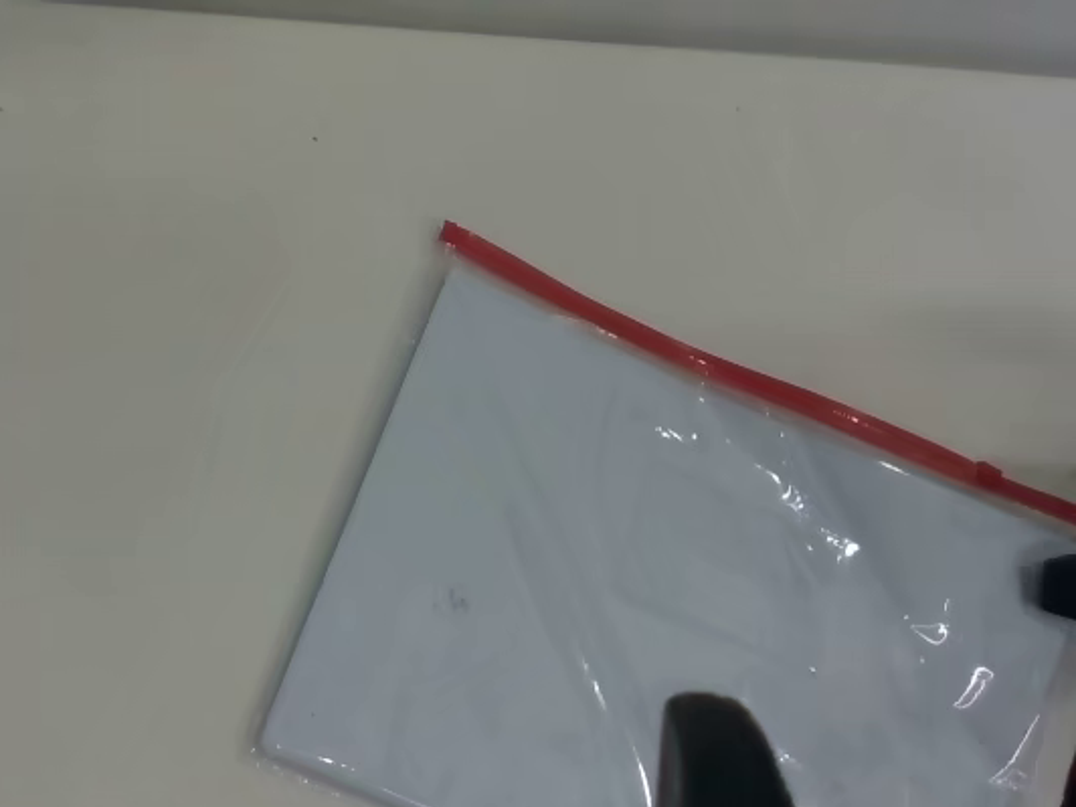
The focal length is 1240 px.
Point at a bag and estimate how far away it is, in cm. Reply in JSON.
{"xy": [591, 587], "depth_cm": 49.2}
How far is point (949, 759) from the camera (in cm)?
51.2
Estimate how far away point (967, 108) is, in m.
0.63
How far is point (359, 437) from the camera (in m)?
0.48
